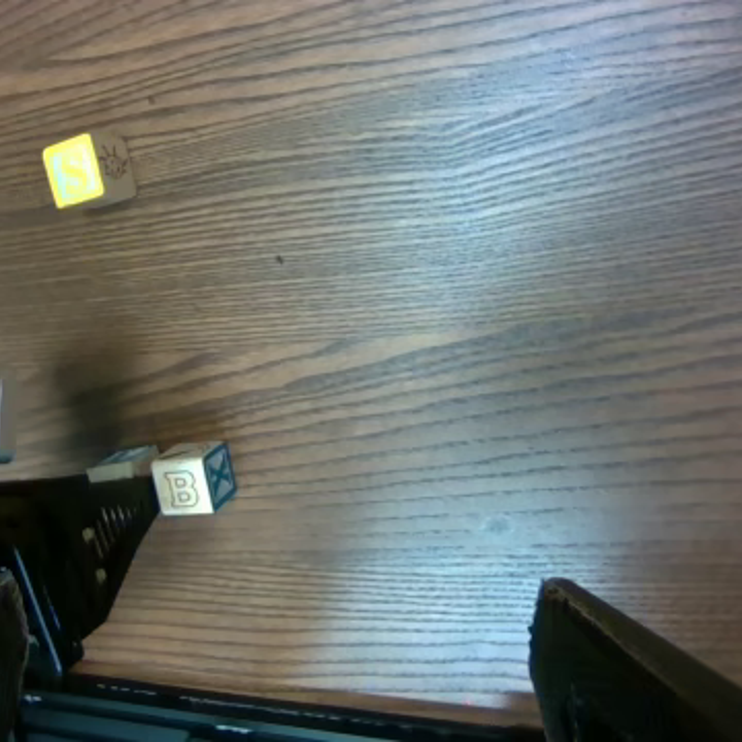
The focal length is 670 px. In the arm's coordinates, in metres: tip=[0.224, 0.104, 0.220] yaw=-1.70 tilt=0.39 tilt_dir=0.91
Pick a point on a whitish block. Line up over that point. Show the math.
Whitish block: at (190, 470)
Where the gripper would land: (445, 334)
Gap right in the image ≈ -0.116 m
Gap up in the image ≈ -0.071 m
Image right, in the arm's axes = (cos(yaw), sin(yaw)) = (cos(-1.70), sin(-1.70)) = (-0.129, -0.992)
Image up, in the arm's axes = (-sin(yaw), cos(yaw)) = (0.992, -0.129)
Move = gap right × image right + gap up × image up = -0.116 × (-0.129, -0.992) + (-0.071) × (0.992, -0.129) = (-0.055, 0.124) m
Goal = tip + move = (0.224, 0.104) + (-0.055, 0.124) = (0.169, 0.228) m
Distance to move = √((-0.055)² + 0.124²) = 0.136 m
Lined up to begin with (within 0.02 m)? 0.136 ≥ 0.02, so no
